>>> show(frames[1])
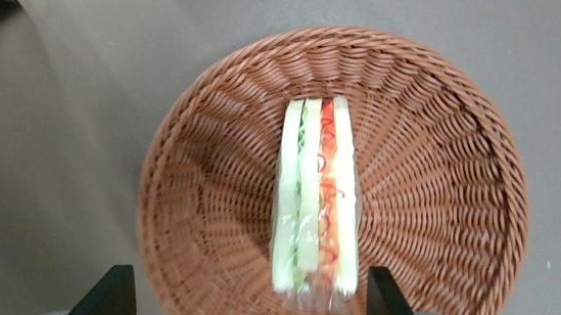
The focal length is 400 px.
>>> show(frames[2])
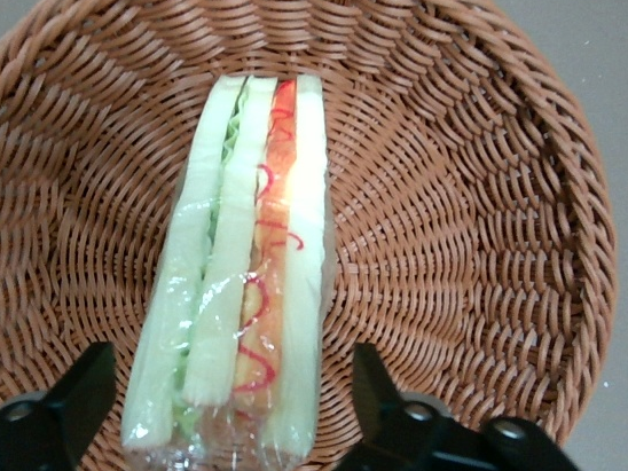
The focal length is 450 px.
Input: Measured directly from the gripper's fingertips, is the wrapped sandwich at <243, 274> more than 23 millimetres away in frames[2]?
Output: Yes
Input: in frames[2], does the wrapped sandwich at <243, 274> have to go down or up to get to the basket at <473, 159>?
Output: up
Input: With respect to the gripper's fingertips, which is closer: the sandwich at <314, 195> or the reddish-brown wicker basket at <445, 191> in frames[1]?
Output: sandwich
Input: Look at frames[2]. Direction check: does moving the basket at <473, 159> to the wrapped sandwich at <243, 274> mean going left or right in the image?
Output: left
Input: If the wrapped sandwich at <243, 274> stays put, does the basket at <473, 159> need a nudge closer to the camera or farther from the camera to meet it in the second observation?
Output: closer
